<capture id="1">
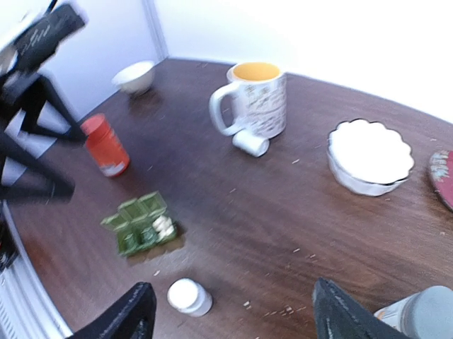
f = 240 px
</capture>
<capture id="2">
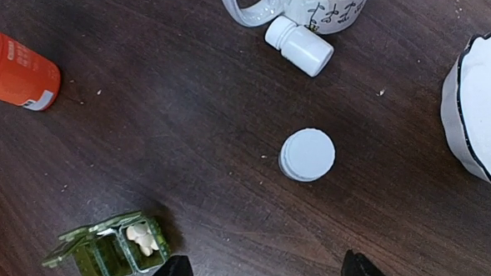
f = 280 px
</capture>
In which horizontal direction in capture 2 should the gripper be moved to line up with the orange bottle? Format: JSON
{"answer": "left"}

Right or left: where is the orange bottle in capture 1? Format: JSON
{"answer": "left"}

